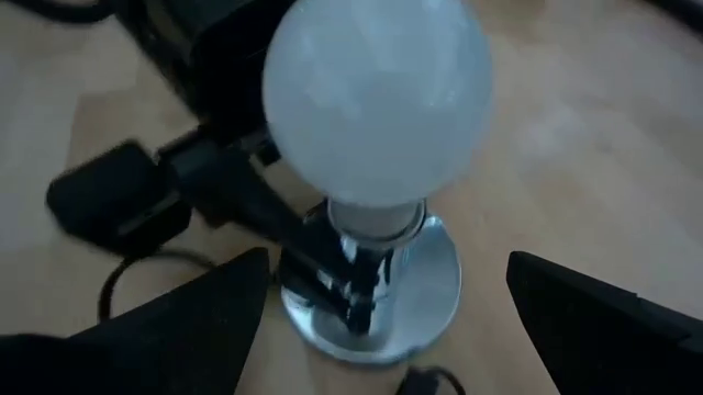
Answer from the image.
**Question:** Robot: what's my move to the bulb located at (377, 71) in my own frame, on all axes? Reply in plain English.
**Answer:** 0.6 cm left, 5.5 cm up and 1.6 cm back in the gripper frame.

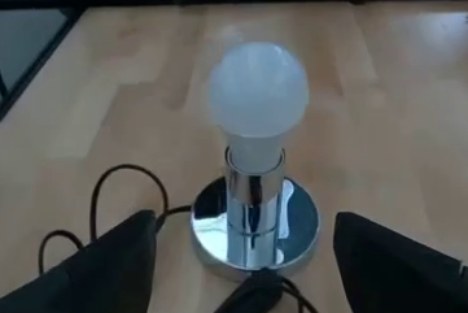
**Question:** Robot: what's my move to the lightbulb in my own frame, on all axes? Reply in plain English.
**Answer:** 1.9 cm right, 0.5 cm up and 12.7 cm forward in the gripper frame.

